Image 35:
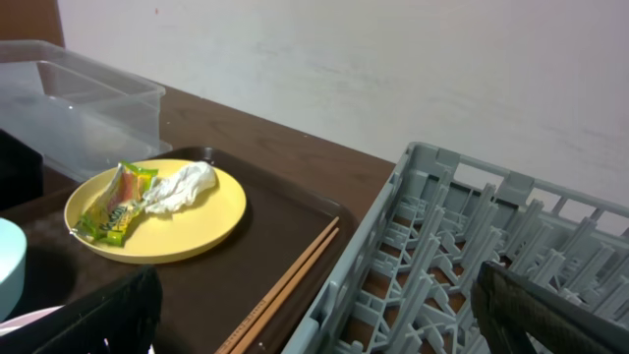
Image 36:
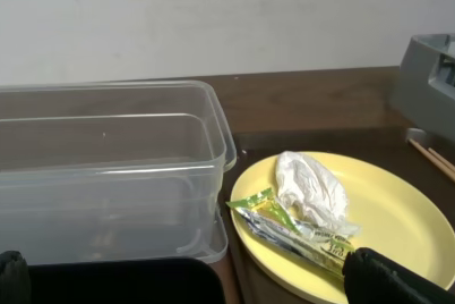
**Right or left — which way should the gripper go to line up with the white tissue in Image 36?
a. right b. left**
a

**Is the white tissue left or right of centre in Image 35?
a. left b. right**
a

